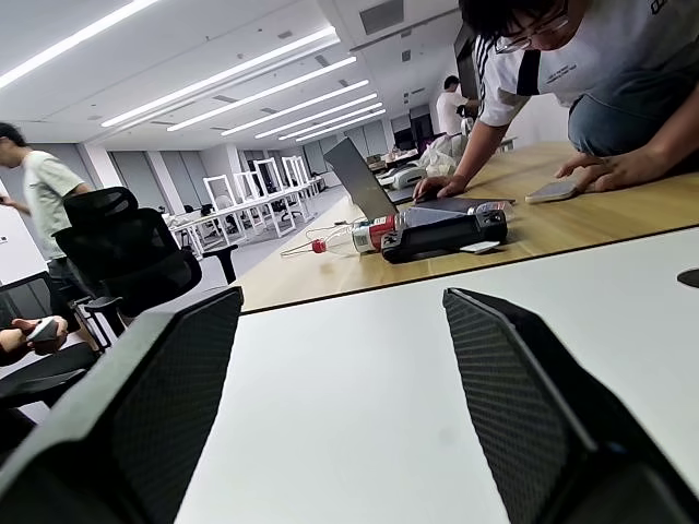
The camera's distance to pixel (595, 34) is greater than its distance to pixel (422, 503) by 456 mm.
Measured point to point, pixel (529, 344) and pixel (585, 124) are 913 mm apart.
Pixel (585, 124) is farther from the camera than pixel (176, 488) by 675 mm.
